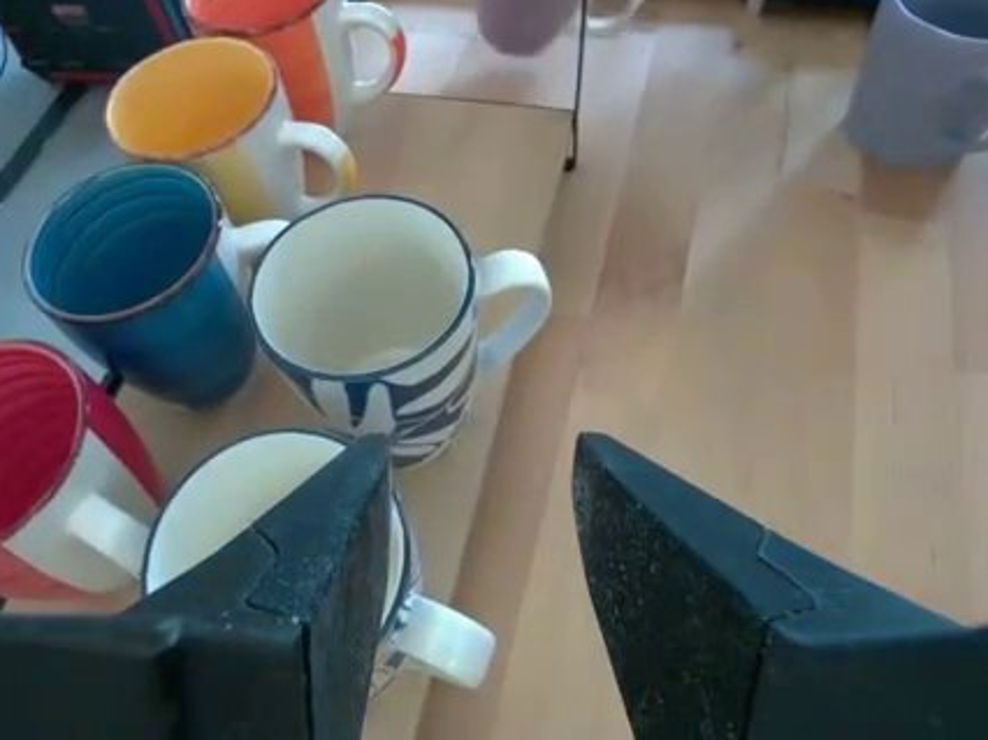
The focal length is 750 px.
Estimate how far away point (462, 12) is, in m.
0.609
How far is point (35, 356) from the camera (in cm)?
29.0
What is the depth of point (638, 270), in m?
0.451
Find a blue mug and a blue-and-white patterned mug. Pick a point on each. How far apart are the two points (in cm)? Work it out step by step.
Blue mug: at (137, 251), depth ≈ 35.7 cm
Blue-and-white patterned mug: at (374, 284), depth ≈ 30.0 cm
Difference across the image ≈ 11.7 cm
Depth difference = 35.7 − 30.0 = 5.7 cm
Straight-line distance = √(difference across the image² + depth difference²) = √(11.7² + 5.7²) = 13.0 cm
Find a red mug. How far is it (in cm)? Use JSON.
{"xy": [10, 492], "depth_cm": 31.8}
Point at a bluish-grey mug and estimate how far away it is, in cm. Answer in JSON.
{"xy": [977, 10], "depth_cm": 42.6}
